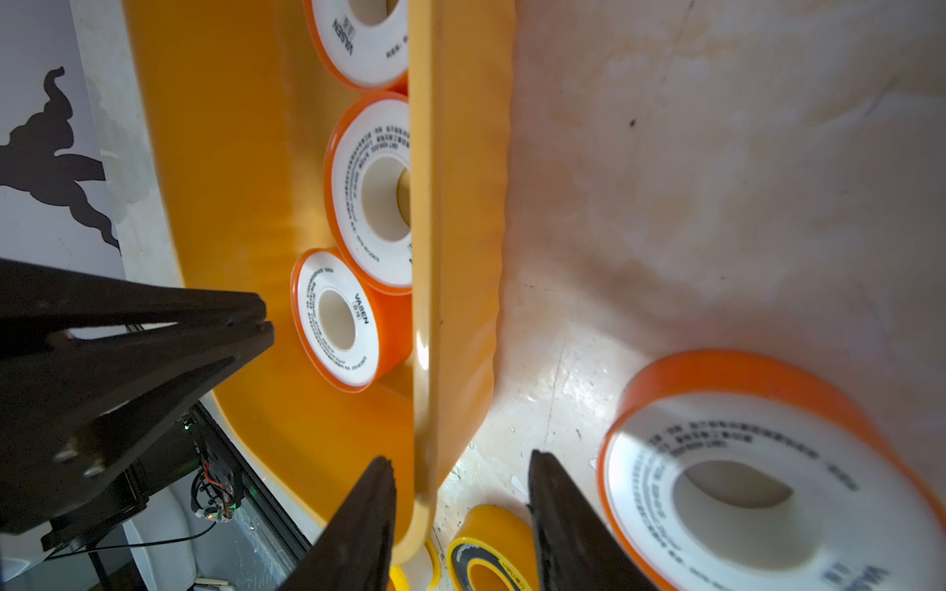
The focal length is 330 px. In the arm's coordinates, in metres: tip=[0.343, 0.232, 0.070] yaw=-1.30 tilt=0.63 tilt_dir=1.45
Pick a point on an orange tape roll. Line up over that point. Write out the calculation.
Orange tape roll: pixel (372, 335)
Where the gripper would land: (539, 385)
Gap right in the picture ≈ -0.071 m
Gap up in the picture ≈ 0.014 m
Picture right, in the arm's axes = (cos(yaw), sin(yaw)) = (cos(-1.30), sin(-1.30)) = (0.267, -0.964)
Picture up, in the arm's axes = (-sin(yaw), cos(yaw)) = (0.964, 0.267)
Move = gap right × picture right + gap up × picture up = -0.071 × (0.267, -0.964) + 0.014 × (0.964, 0.267) = (-0.005, 0.072) m
New position = tip + move = (0.343, 0.232) + (-0.005, 0.072) = (0.338, 0.304) m
Distance to move = √((-0.005)² + 0.072²) = 0.072 m
Lined up before moving (within 0.02 m)? 0.072 ≥ 0.02, so no
